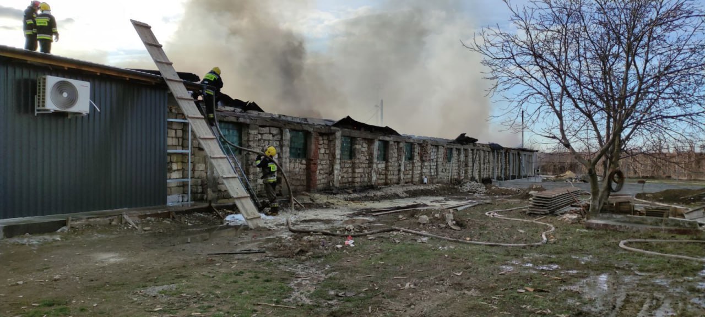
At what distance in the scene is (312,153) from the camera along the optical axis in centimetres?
1576

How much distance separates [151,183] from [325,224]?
446 centimetres

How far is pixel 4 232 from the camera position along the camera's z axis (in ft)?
22.9

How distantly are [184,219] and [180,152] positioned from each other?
6.69 ft

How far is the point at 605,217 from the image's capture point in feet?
31.6

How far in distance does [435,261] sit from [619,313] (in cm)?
256

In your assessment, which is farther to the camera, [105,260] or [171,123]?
[171,123]

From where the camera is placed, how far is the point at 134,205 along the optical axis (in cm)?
986

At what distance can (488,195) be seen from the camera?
20.9 meters

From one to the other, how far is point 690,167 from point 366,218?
10.1 metres

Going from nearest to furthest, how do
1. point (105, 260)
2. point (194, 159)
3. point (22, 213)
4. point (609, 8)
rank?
1. point (105, 260)
2. point (22, 213)
3. point (609, 8)
4. point (194, 159)

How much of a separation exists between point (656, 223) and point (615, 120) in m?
2.38

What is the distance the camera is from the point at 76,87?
835 centimetres

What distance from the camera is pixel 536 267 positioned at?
5.86 meters

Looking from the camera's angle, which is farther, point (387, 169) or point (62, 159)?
point (387, 169)

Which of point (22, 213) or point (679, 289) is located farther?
point (22, 213)

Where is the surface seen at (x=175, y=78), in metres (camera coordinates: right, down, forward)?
(-4.35, -1.98, 10.16)

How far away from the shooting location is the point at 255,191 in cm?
1341

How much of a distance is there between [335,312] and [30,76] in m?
7.81

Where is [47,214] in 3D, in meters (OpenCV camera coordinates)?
(-6.15, 1.14, 8.30)

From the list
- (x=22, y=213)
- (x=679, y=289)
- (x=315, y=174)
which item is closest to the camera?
(x=679, y=289)

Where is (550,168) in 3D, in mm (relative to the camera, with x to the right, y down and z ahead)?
(20069, 977, 41781)

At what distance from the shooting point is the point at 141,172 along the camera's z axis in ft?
32.8
